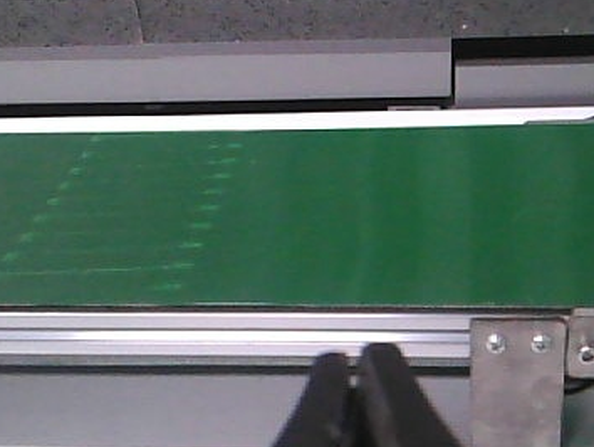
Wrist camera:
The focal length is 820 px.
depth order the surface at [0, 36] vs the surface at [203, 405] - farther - The surface at [0, 36]
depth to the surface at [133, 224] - 14.2 in
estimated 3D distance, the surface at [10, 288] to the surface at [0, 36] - 13.2 in
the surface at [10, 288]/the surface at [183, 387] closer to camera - The surface at [10, 288]
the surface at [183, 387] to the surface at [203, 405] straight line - 0.7 in
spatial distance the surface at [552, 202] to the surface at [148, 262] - 6.7 in
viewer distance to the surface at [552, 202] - 13.6 in
